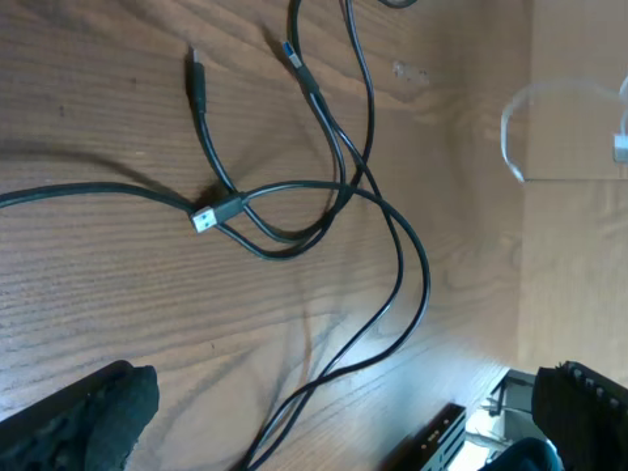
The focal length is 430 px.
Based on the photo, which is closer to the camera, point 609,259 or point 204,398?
point 204,398

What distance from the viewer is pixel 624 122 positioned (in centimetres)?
71.0

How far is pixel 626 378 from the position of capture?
75.3cm

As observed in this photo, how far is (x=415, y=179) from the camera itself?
461 millimetres

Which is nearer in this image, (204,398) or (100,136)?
(100,136)

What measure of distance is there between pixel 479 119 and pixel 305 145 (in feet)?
1.27

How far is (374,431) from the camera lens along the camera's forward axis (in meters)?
0.43

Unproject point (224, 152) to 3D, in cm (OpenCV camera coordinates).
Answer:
(-5.4, -5.1, 26.5)

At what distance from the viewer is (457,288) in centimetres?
58.2

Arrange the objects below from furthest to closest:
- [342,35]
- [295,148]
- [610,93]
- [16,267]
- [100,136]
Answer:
[610,93] → [342,35] → [295,148] → [100,136] → [16,267]

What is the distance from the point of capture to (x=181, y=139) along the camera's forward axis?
242 mm

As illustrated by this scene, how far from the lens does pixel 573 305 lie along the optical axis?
2.617 ft

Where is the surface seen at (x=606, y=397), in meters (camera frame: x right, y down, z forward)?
(0.054, 0.030, 0.074)

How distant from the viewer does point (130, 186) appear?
0.723 feet

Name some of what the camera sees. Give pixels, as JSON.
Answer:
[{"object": "strand", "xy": [359, 353]}]

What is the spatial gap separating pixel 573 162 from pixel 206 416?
79.4 centimetres

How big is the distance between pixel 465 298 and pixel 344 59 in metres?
0.40

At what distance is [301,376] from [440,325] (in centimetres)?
27.2
